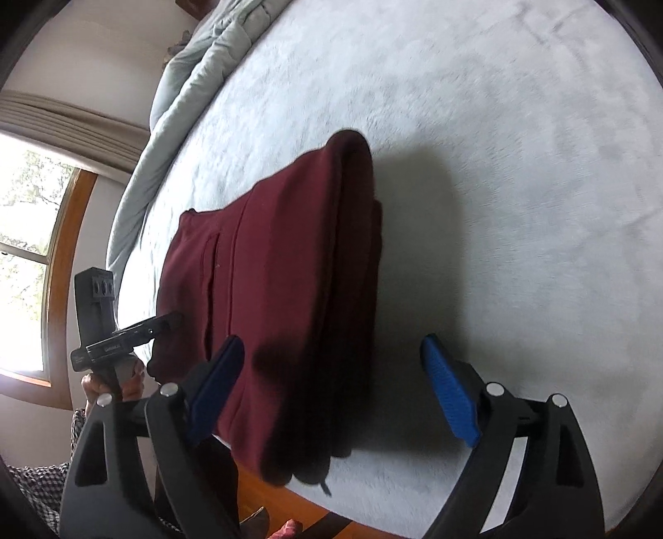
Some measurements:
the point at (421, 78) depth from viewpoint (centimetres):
17
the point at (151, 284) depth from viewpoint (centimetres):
49
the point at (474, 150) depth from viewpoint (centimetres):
13
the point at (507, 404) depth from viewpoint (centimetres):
6
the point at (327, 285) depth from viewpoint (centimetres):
12
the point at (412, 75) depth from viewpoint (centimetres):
18
